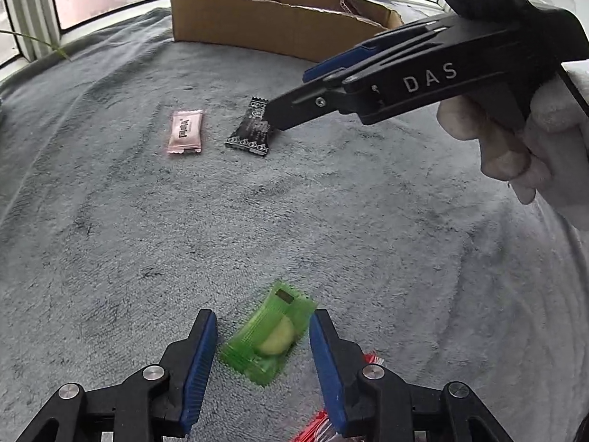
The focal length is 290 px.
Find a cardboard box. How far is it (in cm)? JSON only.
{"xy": [297, 19], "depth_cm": 21.8}
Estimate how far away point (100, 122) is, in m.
0.19
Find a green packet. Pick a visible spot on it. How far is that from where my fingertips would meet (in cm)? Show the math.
Where the fingertips would meet: pixel (263, 318), depth ≈ 13.1 cm
Green packet: pixel (257, 352), depth ≈ 11.9 cm
Ahead = object depth - fingertip depth = 11.9 - 13.1 = -1.2 cm
Right of the fingertips ≈ -0.2 cm
Down from the fingertips ≈ 1.2 cm
Total distance = √(ahead² + right² + down²) = √((-1.2)² + (-0.2)² + 1.2²) = 1.7 cm
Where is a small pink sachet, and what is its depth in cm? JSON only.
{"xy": [186, 122], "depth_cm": 18.6}
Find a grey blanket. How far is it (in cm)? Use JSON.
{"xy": [83, 246], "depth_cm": 13.8}
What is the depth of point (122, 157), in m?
0.17
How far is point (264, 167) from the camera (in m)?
0.17
